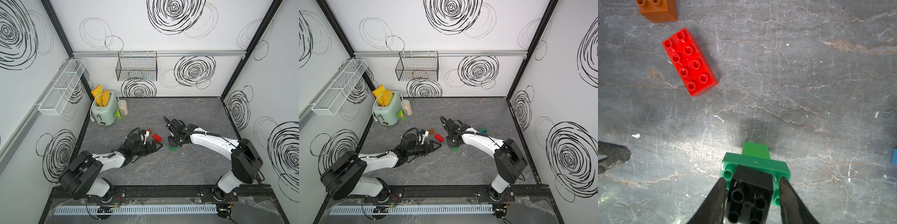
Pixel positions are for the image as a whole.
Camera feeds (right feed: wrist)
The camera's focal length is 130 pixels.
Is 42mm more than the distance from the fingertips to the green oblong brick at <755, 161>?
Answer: yes
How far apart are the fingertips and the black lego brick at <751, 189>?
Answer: about 0.006m
